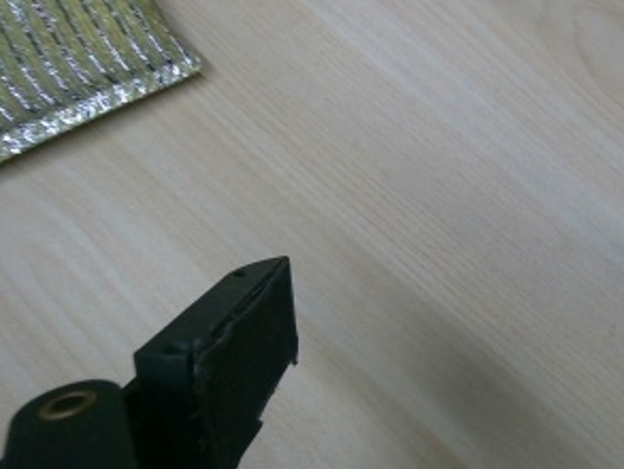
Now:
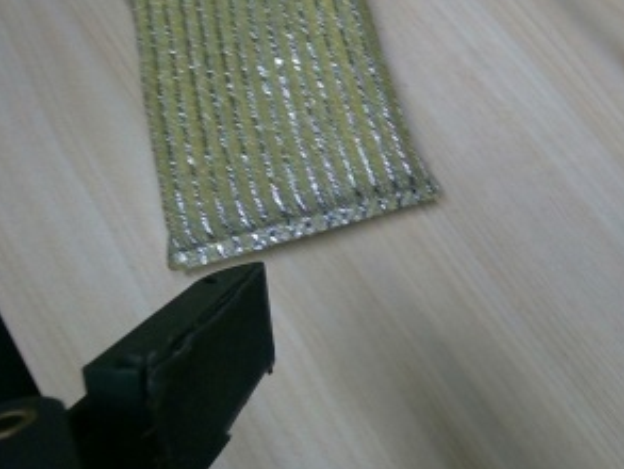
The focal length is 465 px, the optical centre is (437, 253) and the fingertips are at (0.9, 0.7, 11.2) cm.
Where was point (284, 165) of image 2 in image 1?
[13, 55]
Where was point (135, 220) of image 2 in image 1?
out of view
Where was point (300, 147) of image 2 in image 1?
[28, 34]
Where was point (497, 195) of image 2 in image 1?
[267, 59]
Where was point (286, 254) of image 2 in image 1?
[54, 155]
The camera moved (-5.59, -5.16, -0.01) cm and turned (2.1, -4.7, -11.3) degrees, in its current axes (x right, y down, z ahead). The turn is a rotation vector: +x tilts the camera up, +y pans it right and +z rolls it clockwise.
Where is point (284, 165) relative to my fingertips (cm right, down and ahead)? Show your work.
In image 1: (13, 55)
Lens distortion: small
Corrected for the turn = (13, 55) rotated by (-2.1, 4.7, 11.3) degrees = (125, 17)
Shift in x = 125 − 284 = -159 px
Pixels from centre = 125 − 437 = -312 px
Depth = (focal length × move right − pixels from centre × move ahead) ÷ shift = (465 × (-5.59) − (-312) × (-0.01)) ÷ (-159) = (-2599.35 − 3.12) ÷ (-159) = -2602.47 ÷ (-159) = 16.4 cm
Right of the camera = (x − centre x) × depth ÷ focal length = (284 − 437) × 16.4 ÷ 465 = -5.4 cm
Down from the camera = (y − centre y) × depth ÷ focal length = (165 − 253) × 16.4 ÷ 465 = -3.1 cm
From the fingertips = (right, down, depth) − fingertips = (-5.4, -3.1, 16.4) − (0.9, 0.7, 11.2) = (-6.3, -3.8, 5.2) cm
Between the fingers? no
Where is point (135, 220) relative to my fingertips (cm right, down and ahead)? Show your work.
In image 1: out of view, so can't triangulate
Depth by eye ≈ 16.8 cm
Right of the camera ≈ -11.1 cm
Down from the camera ≈ -1.2 cm
From the fingertips = (right, down, depth) − fingertips = (-11.1, -1.2, 16.8) − (0.9, 0.7, 11.2) = (-12.0, -1.9, 5.6) cm
Between the fingers? no
